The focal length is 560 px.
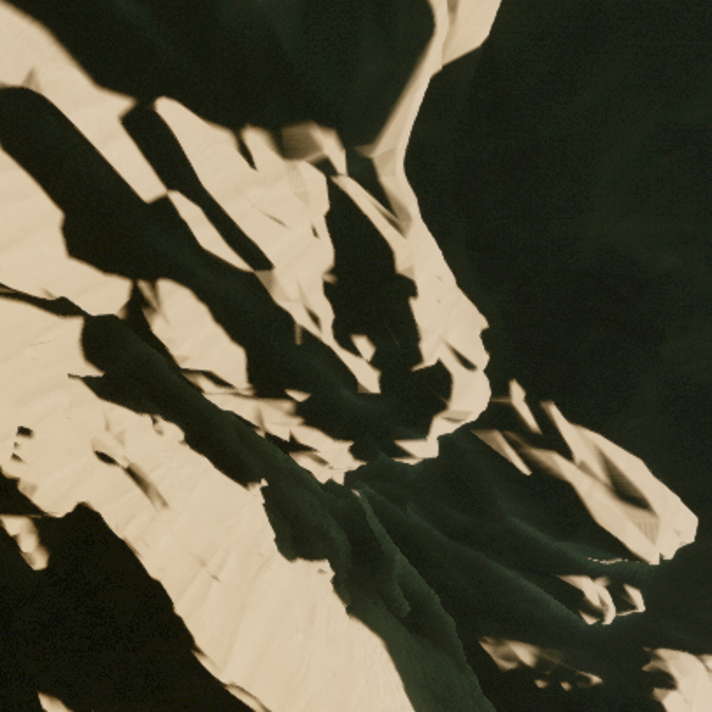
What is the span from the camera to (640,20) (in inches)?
569

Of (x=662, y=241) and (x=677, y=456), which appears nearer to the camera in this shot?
(x=662, y=241)

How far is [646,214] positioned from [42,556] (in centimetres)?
1860

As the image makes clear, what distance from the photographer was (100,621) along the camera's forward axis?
13356 mm

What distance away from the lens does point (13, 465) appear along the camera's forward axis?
10.3m

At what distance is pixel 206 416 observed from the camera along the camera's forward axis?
1519 centimetres

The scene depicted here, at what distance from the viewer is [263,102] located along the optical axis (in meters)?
10.1

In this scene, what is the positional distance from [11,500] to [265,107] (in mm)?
9510

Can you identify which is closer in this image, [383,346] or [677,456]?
[383,346]

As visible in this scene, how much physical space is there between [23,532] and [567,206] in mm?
17530

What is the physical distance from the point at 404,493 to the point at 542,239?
428 inches

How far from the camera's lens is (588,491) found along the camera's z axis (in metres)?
16.9

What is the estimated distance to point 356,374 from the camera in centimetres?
1316

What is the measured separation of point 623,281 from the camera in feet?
61.8

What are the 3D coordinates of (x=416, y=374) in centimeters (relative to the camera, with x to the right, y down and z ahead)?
(137, 44, 1408)

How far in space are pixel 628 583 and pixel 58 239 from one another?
20.6 metres

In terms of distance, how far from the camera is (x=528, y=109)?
1579 centimetres

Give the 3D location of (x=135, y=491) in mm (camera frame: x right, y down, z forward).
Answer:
(-5036, 3079, 12247)

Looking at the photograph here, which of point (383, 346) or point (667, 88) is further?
point (667, 88)

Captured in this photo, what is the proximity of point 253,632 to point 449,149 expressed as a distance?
1298cm

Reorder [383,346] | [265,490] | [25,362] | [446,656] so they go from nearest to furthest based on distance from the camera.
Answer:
1. [25,362]
2. [383,346]
3. [265,490]
4. [446,656]

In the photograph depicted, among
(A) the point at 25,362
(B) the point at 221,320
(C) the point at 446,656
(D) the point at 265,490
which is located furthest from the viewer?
(C) the point at 446,656

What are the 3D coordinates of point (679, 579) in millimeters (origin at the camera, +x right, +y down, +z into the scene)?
(11185, 7863, 21812)
